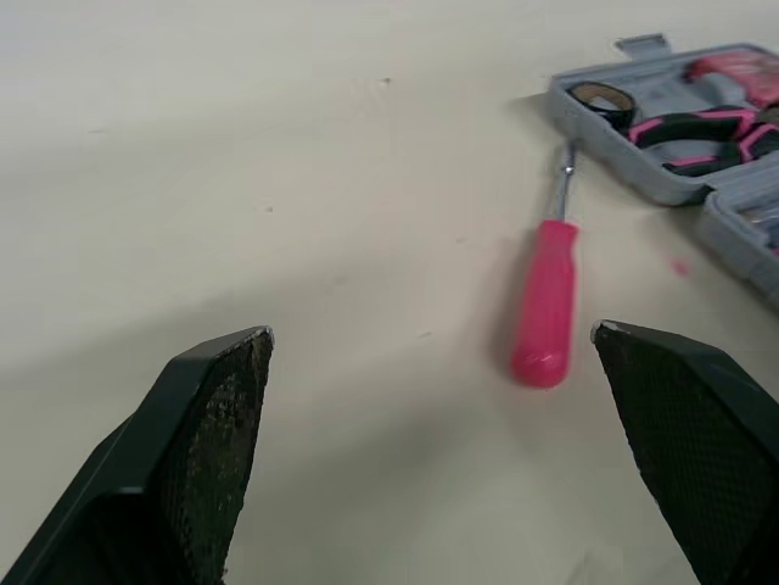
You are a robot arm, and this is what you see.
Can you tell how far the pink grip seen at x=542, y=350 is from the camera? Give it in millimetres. 164 mm
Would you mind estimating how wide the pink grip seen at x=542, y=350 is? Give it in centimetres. 1.9 cm
